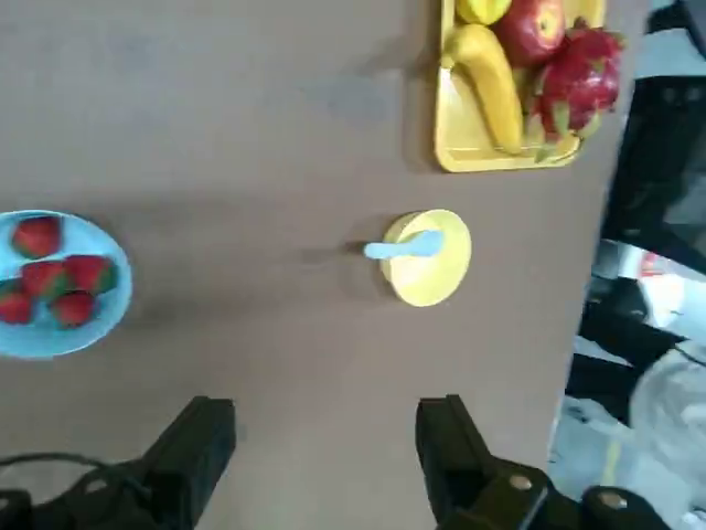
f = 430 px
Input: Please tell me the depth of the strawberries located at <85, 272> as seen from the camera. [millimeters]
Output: approx. 347 mm
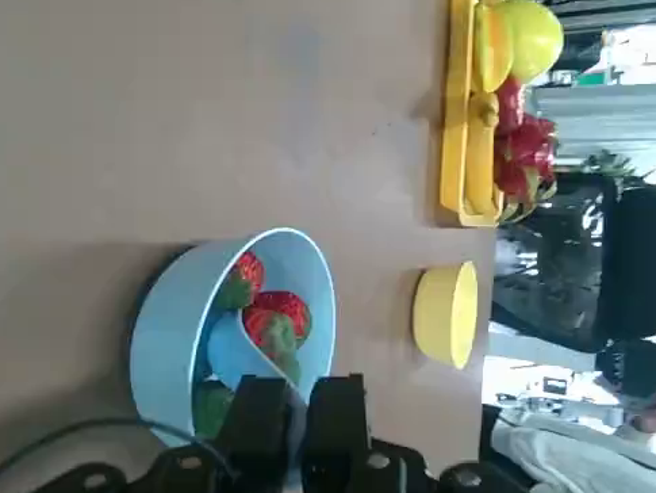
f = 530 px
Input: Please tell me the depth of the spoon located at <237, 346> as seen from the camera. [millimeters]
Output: approx. 223 mm
